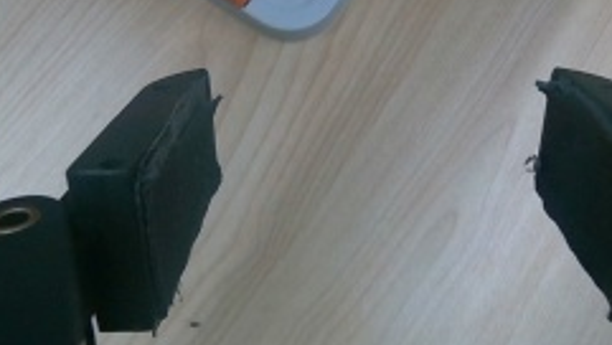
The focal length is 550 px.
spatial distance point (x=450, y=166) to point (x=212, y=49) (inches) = 4.5
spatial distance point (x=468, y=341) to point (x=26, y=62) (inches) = 8.5
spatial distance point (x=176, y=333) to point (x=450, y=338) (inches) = 4.1
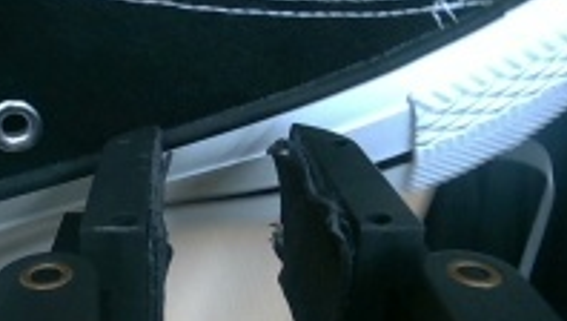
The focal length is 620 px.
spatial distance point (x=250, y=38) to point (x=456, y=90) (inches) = 2.1
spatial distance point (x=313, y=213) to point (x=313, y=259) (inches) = 0.3
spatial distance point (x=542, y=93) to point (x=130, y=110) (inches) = 4.2
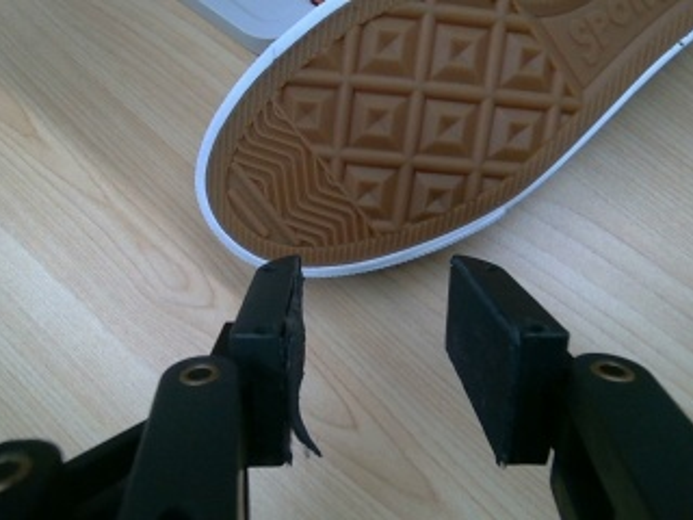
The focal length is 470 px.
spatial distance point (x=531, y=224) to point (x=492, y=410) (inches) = 5.3
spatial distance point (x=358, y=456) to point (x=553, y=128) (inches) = 5.4
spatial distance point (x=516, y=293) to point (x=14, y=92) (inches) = 9.8
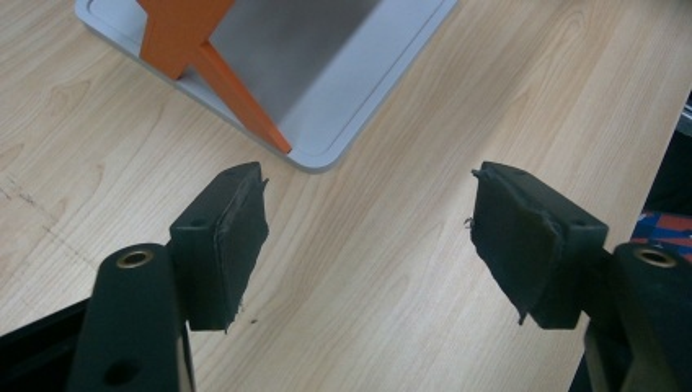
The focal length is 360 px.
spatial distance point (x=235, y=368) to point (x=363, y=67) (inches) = 9.6
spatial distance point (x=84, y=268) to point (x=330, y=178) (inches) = 7.0
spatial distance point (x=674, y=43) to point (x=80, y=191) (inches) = 20.8
